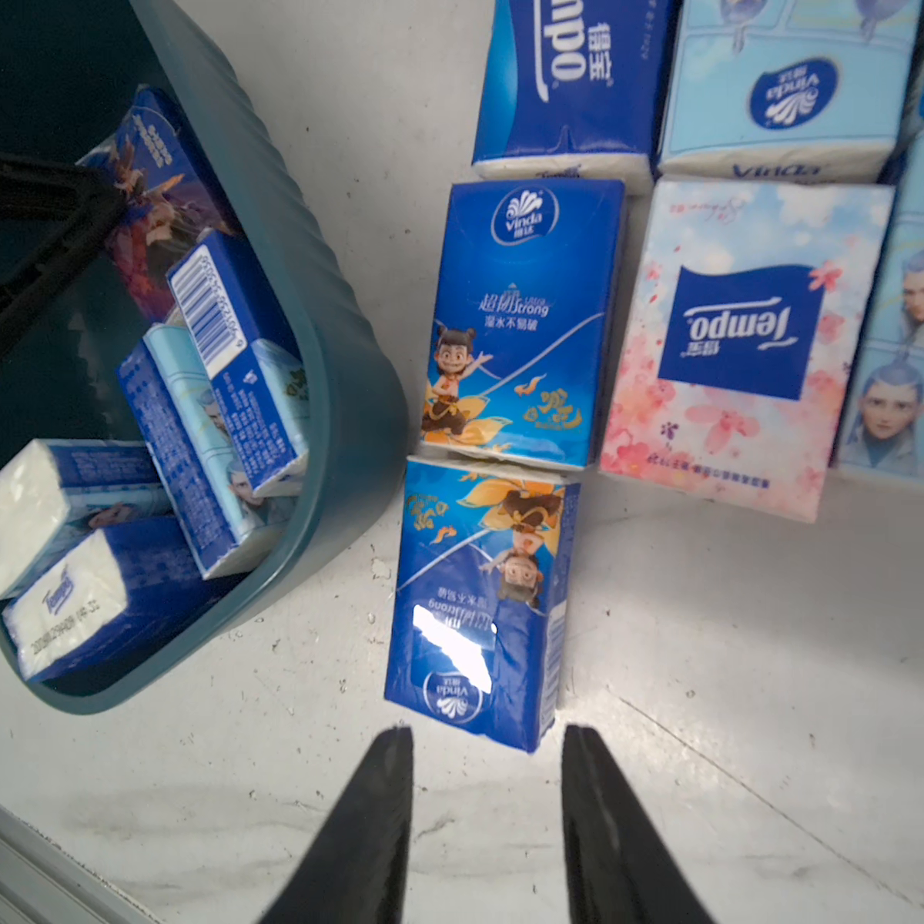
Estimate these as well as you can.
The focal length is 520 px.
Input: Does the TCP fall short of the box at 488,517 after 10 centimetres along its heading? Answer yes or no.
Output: no
